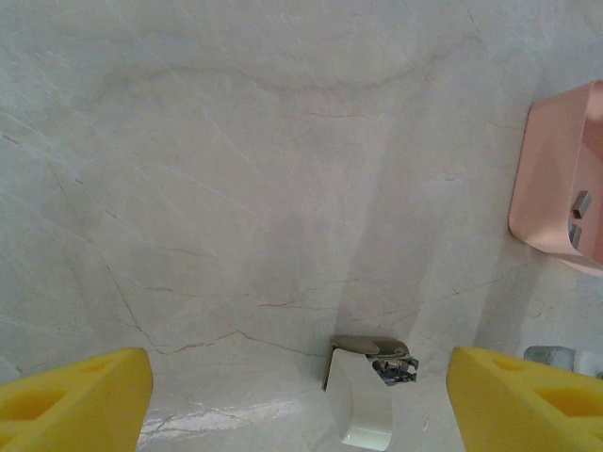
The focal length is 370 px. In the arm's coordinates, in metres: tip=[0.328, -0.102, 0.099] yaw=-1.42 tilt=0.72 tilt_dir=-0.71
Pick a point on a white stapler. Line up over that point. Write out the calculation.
White stapler: pixel (363, 400)
Going straight down, the gripper lands at: (193, 307)
Gap right in the image ≈ 0.040 m
Gap up in the image ≈ -0.027 m
Image right, in the arm's axes = (cos(yaw), sin(yaw)) = (cos(-1.42), sin(-1.42)) = (0.150, -0.989)
Image up, in the arm's axes = (-sin(yaw), cos(yaw)) = (0.989, 0.150)
Move = gap right × image right + gap up × image up = 0.040 × (0.150, -0.989) + (-0.027) × (0.989, 0.150) = (-0.021, -0.044) m
Goal = tip + move = (0.328, -0.102) + (-0.021, -0.044) = (0.307, -0.146) m
Length of the move = √((-0.021)² + (-0.044)²) = 0.049 m
Lined up before moving (within 0.02 m)? 0.049 ≥ 0.02, so no
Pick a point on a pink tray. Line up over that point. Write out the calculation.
Pink tray: pixel (551, 179)
Going straight down, the gripper lands at: (193, 307)
Gap right in the image ≈ 0.251 m
Gap up in the image ≈ 0.068 m
Image right, in the arm's axes = (cos(yaw), sin(yaw)) = (cos(-1.42), sin(-1.42)) = (0.150, -0.989)
Image up, in the arm's axes = (-sin(yaw), cos(yaw)) = (0.989, 0.150)
Move = gap right × image right + gap up × image up = 0.251 × (0.150, -0.989) + 0.068 × (0.989, 0.150) = (0.105, -0.238) m
Goal = tip + move = (0.328, -0.102) + (0.105, -0.238) = (0.433, -0.340) m
Length of the move = √(0.105² + (-0.238)²) = 0.260 m
Lined up before moving (within 0.02 m)? 0.260 ≥ 0.02, so no
